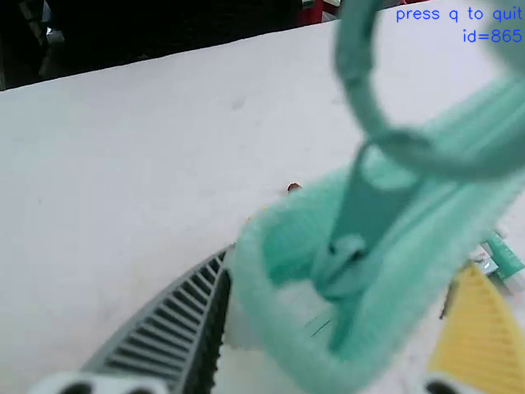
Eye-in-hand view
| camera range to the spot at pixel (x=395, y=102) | 15 inches. |
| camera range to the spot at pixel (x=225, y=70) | 16 inches. |
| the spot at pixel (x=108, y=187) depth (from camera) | 13 inches. |
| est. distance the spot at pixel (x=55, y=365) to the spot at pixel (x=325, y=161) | 10 inches. |
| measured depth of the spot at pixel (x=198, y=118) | 14 inches. |
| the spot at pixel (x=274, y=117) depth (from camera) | 14 inches. |
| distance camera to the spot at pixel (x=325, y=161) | 13 inches. |
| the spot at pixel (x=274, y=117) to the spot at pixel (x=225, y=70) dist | 3 inches. |
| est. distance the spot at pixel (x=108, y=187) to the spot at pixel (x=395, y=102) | 11 inches. |
